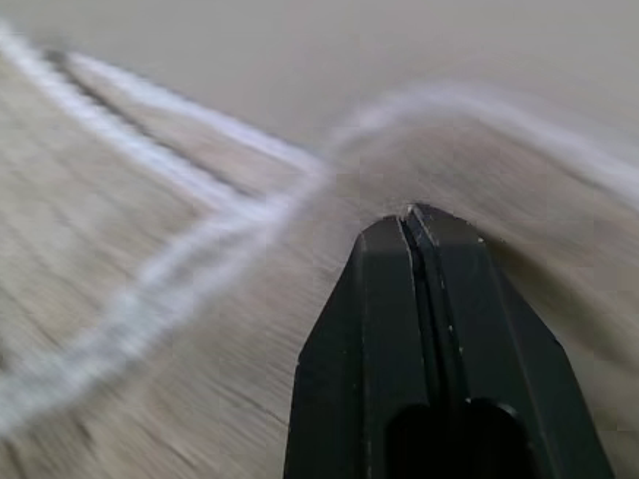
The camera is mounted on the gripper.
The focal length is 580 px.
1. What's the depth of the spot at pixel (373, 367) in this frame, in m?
0.06 meters.
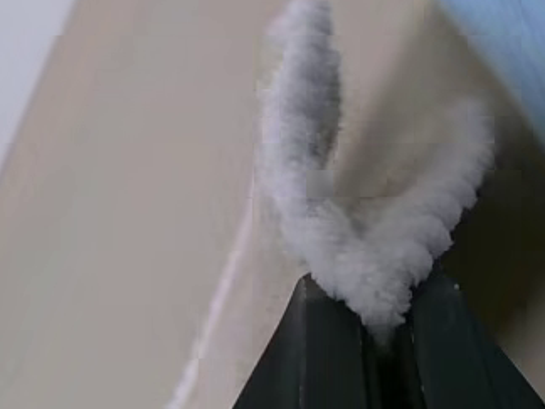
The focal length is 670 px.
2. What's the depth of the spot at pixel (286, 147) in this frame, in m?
0.09 meters.
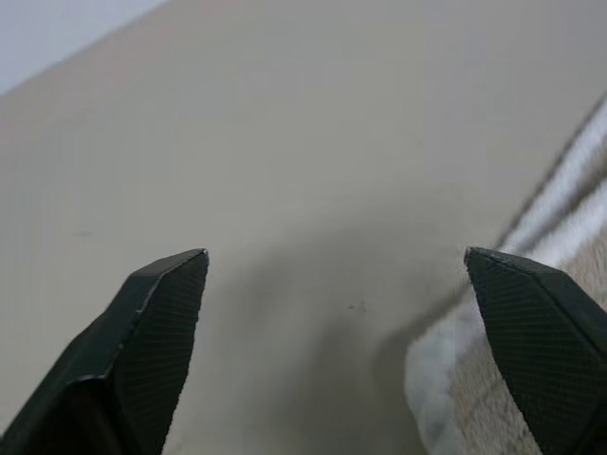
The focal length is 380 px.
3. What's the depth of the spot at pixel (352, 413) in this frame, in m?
0.12 meters.
